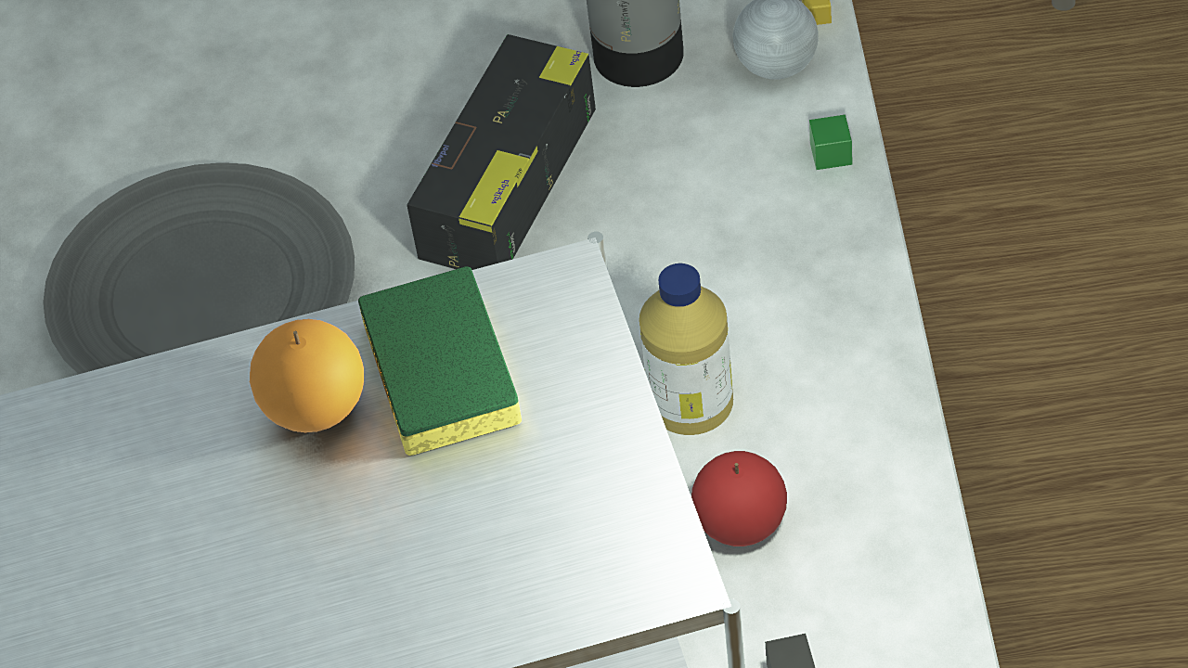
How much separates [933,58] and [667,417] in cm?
134.6

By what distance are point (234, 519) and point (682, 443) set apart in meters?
0.491

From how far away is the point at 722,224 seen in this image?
7.370 feet

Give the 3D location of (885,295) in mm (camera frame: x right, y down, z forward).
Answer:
(226, -30, 2187)

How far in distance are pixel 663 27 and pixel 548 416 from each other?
2.112 ft

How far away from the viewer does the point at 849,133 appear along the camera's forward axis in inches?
88.86

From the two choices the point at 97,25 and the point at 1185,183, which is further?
the point at 1185,183

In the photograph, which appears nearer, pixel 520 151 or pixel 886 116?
pixel 520 151

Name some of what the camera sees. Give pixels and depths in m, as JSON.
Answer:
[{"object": "plate", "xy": [194, 263], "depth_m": 2.264}, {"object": "block", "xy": [819, 10], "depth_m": 2.362}]

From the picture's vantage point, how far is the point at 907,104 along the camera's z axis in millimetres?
3309

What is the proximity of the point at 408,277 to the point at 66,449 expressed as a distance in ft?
1.726

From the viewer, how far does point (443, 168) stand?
7.281 feet

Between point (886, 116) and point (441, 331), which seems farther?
point (886, 116)

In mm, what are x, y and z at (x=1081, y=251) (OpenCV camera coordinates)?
(543, -91, 3147)

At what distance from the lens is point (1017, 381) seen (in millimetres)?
3042

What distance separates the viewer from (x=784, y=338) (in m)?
2.169

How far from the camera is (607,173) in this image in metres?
2.292

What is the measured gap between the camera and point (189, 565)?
1697 mm
